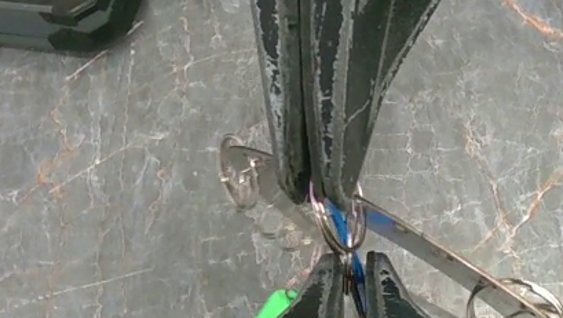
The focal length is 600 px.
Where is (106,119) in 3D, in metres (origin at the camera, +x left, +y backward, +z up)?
(0.119, -0.433, 0.027)

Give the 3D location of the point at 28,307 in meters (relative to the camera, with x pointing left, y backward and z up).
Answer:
(0.152, -0.379, -0.091)

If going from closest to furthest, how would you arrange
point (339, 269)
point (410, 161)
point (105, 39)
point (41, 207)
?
point (339, 269), point (410, 161), point (41, 207), point (105, 39)

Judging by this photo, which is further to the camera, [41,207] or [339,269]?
[41,207]

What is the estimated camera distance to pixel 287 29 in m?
0.105

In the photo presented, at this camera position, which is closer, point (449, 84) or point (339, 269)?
point (339, 269)

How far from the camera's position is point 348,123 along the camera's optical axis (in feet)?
0.364

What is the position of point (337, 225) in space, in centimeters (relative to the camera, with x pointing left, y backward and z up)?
(-1.2, -12.5, -1.4)

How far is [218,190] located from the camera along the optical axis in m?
0.392

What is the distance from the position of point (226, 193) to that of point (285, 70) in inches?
11.32

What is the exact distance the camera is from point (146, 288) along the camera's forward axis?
0.371m

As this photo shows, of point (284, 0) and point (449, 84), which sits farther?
point (449, 84)

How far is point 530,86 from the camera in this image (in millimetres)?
386

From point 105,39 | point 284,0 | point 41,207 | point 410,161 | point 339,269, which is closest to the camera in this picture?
point 284,0

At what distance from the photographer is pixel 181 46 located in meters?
0.451

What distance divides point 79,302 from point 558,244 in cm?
29.1

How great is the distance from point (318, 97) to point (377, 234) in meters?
0.266

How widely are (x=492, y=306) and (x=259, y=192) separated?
16.0 cm

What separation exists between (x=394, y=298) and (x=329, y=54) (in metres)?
0.047

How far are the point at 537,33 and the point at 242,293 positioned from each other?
0.268 m

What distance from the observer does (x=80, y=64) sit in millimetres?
459

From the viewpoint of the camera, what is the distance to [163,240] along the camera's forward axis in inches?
15.10

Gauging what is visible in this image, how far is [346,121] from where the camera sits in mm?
109
